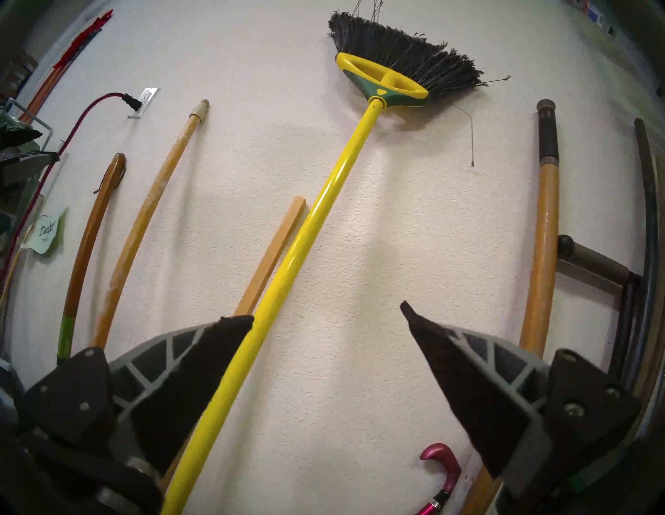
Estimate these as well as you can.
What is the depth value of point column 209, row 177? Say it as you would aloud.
fifty-two centimetres
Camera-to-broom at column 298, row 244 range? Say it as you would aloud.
thirty-one centimetres
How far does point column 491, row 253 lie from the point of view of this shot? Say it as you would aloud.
forty-one centimetres
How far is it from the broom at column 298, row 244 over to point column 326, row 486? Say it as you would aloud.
forty centimetres
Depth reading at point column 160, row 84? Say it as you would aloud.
sixty-four centimetres
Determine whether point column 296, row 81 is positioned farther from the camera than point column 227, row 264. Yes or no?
yes
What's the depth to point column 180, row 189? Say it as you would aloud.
fifty-three centimetres
